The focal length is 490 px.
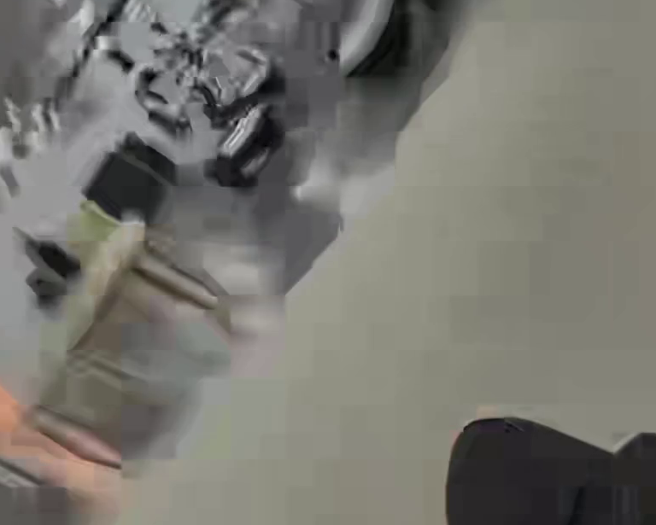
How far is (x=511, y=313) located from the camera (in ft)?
1.889

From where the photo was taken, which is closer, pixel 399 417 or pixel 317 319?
pixel 399 417

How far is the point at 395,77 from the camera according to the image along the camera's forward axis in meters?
2.534

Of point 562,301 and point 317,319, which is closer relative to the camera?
point 562,301

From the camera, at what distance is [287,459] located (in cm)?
71.0

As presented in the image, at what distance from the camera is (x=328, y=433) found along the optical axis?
68.9 centimetres

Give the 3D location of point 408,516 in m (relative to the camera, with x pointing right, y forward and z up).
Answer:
(0.103, 0.497, -0.275)

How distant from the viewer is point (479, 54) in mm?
963

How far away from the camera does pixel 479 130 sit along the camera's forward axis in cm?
83.8

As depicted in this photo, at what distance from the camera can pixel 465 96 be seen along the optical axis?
3.071 ft

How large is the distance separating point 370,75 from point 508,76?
6.002 ft

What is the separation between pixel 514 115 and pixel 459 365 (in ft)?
1.392

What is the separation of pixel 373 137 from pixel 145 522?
2073mm

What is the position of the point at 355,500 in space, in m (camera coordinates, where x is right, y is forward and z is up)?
(0.049, 0.566, -0.291)

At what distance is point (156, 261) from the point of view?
1776 millimetres

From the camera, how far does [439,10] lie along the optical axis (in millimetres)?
2333

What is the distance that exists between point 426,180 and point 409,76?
1.784m

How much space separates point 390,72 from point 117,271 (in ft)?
5.720

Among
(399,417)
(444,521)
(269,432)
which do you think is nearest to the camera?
(444,521)

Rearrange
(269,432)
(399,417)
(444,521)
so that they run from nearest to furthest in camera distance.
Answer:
(444,521) → (399,417) → (269,432)

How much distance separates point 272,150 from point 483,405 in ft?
11.402

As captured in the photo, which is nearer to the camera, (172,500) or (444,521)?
(444,521)

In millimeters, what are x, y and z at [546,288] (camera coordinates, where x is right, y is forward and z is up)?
(259, 551, -37)
